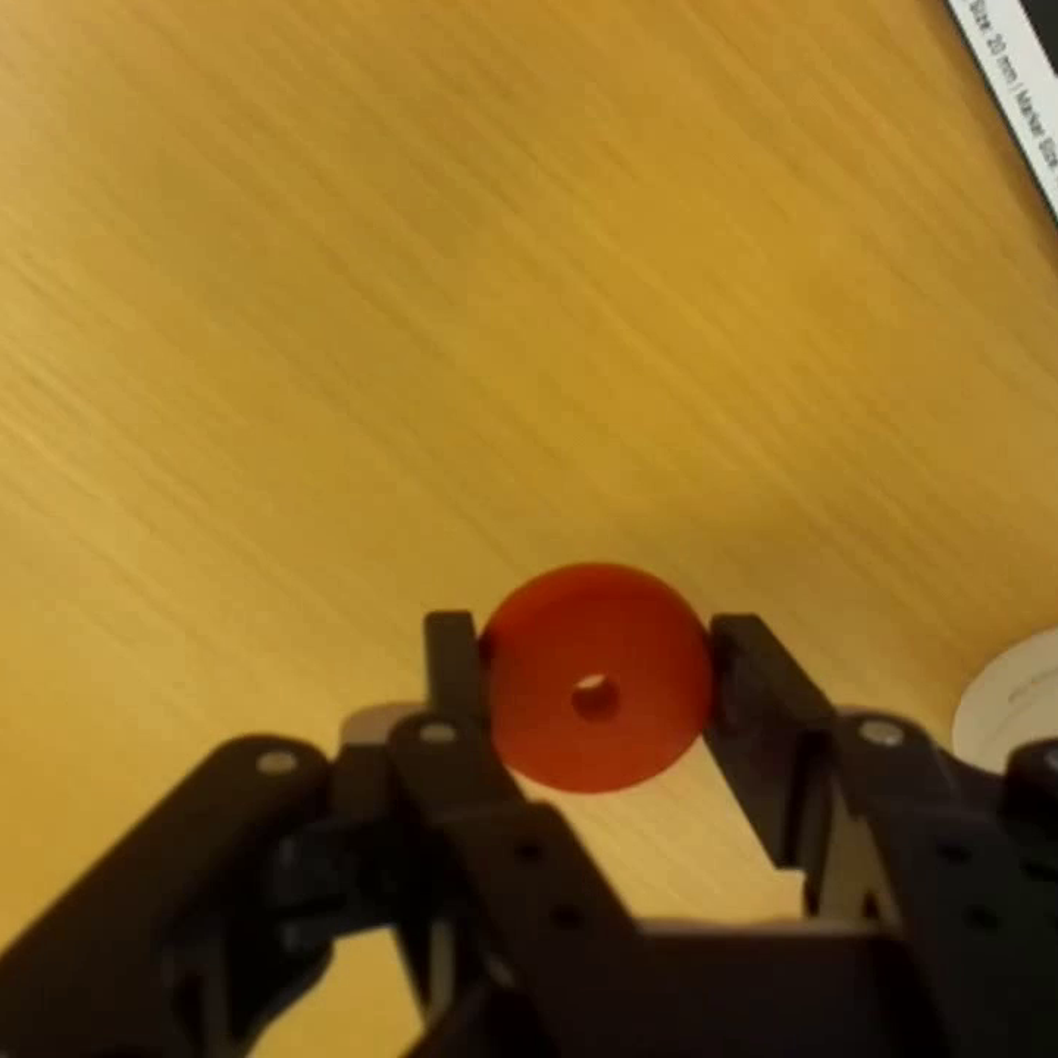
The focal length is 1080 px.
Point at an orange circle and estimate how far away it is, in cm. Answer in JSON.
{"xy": [594, 609], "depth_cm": 16.2}
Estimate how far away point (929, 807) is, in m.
0.106
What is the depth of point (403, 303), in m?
0.244
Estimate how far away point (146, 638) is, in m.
0.296
